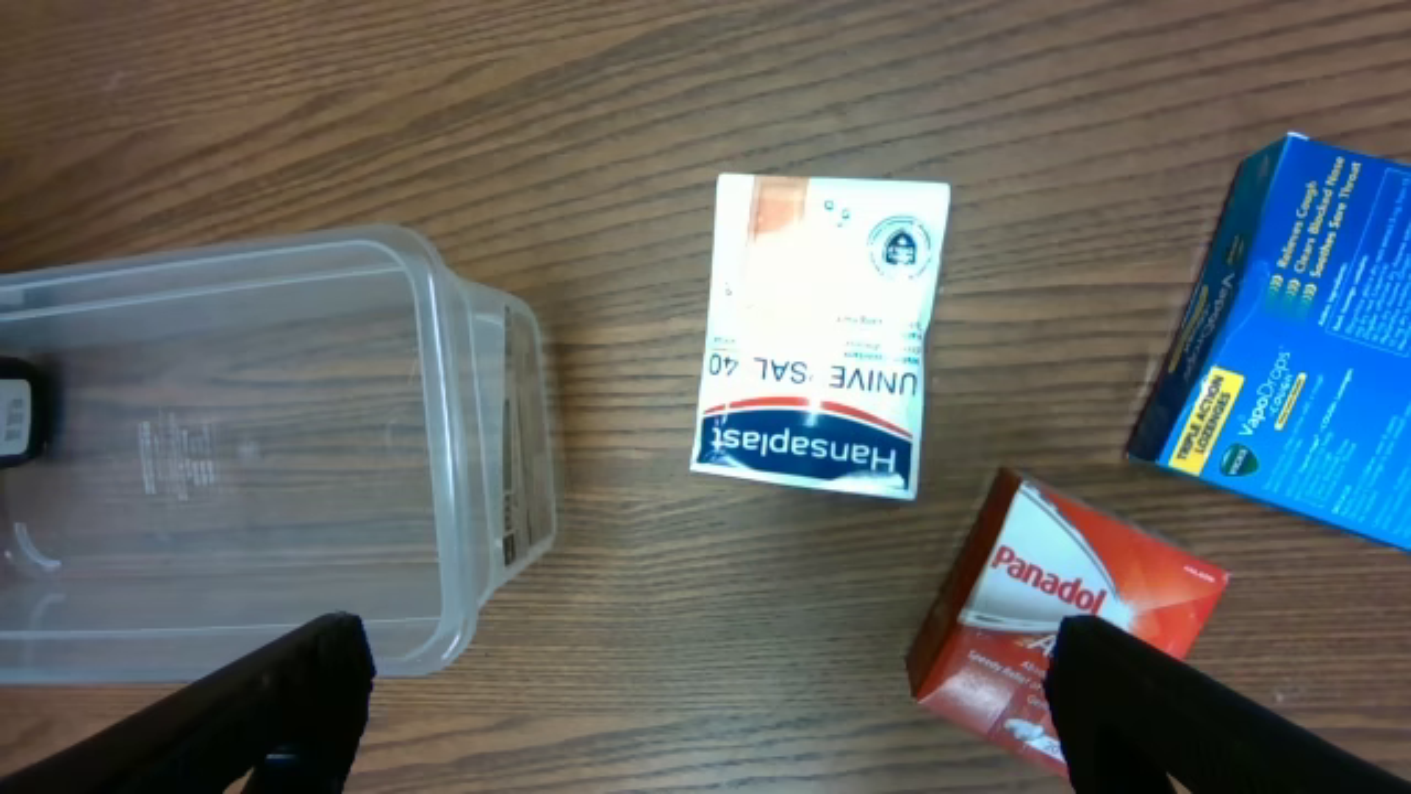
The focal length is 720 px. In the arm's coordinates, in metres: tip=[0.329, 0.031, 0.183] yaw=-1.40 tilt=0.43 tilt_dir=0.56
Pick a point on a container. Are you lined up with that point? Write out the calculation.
Container: pixel (292, 473)
Going straight down, the gripper lands at: (776, 480)
Gap right in the image ~ -0.225 m
Gap up in the image ~ -0.011 m
Image right, in the arm's axes = (cos(yaw), sin(yaw)) = (cos(-1.40), sin(-1.40)) = (0.170, -0.985)
Image up, in the arm's axes = (-sin(yaw), cos(yaw)) = (0.985, 0.170)
Move = gap right * image right + gap up * image up = -0.225 * (0.170, -0.985) + (-0.011) * (0.985, 0.170) = (-0.049, 0.220) m
Goal = tip + move = (0.329, 0.031) + (-0.049, 0.220) = (0.280, 0.251) m
Length of the move = sqrt((-0.049)**2 + 0.220**2) = 0.225 m
Lined up (within 0.02 m)? 0.225 >= 0.02, so no
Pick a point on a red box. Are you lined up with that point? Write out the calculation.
Red box: pixel (1054, 561)
Going straight down, the gripper lands at: (776, 480)
Gap right in the image ~ 0.093 m
Gap up in the image ~ -0.025 m
Image right, in the arm's axes = (cos(yaw), sin(yaw)) = (cos(-1.40), sin(-1.40)) = (0.170, -0.985)
Image up, in the arm's axes = (-sin(yaw), cos(yaw)) = (0.985, 0.170)
Move = gap right * image right + gap up * image up = 0.093 * (0.170, -0.985) + (-0.025) * (0.985, 0.170) = (-0.009, -0.096) m
Goal = tip + move = (0.329, 0.031) + (-0.009, -0.096) = (0.320, -0.065) m
Length of the move = sqrt((-0.009)**2 + (-0.096)**2) = 0.096 m
Lined up (within 0.02 m)? 0.096 >= 0.02, so no
